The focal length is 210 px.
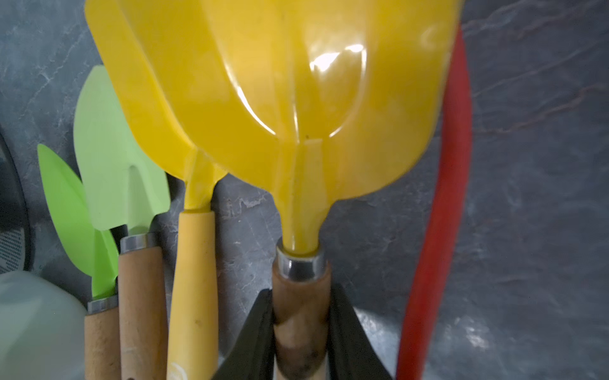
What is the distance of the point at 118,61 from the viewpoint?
10.7cm

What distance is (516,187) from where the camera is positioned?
0.072m

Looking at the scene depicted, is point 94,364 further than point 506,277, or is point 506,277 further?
point 94,364

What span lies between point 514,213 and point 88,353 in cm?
25.9

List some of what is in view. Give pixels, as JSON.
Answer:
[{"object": "red cable", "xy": [442, 196]}]

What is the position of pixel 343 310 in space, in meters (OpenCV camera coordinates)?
(0.016, 0.044, 0.080)

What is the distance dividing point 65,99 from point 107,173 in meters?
0.078

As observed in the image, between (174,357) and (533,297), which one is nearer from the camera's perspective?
(533,297)

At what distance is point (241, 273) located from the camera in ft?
0.400

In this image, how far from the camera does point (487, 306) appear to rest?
0.080 meters

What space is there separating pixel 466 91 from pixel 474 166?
0.025 m

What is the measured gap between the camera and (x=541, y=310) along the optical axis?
7.4 centimetres

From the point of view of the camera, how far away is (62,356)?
0.167 meters

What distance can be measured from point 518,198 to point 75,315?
0.305 meters

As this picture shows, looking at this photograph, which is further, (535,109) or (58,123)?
(58,123)

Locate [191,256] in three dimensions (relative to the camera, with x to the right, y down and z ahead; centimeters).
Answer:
(-5.6, 3.5, 11.1)

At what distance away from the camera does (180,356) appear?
0.105 meters

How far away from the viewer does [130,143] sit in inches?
5.47
